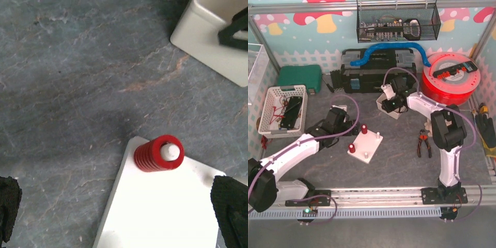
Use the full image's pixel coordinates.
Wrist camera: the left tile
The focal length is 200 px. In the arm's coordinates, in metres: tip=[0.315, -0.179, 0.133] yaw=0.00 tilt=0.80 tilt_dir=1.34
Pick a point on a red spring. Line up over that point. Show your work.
Red spring: at (158, 153)
Spot straight below the gripper: (91, 195)
Offset right in the picture ≈ 0.047 m
Offset up in the picture ≈ 0.034 m
Picture right, in the arm's axes = (cos(yaw), sin(yaw)) = (cos(0.00), sin(0.00)) = (1.000, 0.000)
Picture up, in the arm's axes = (-sin(yaw), cos(yaw)) = (0.000, 1.000)
Move = offset right × picture right + offset up × picture up = 0.047 × (1.000, 0.000) + 0.034 × (0.000, 1.000) = (0.047, 0.034) m
Target = tip + move = (0.315, -0.179) + (0.047, 0.034) = (0.362, -0.145) m
Distance to move = √(0.047² + 0.034²) = 0.058 m
Lined up before the move (within 0.02 m)? 0.058 ≥ 0.02, so no
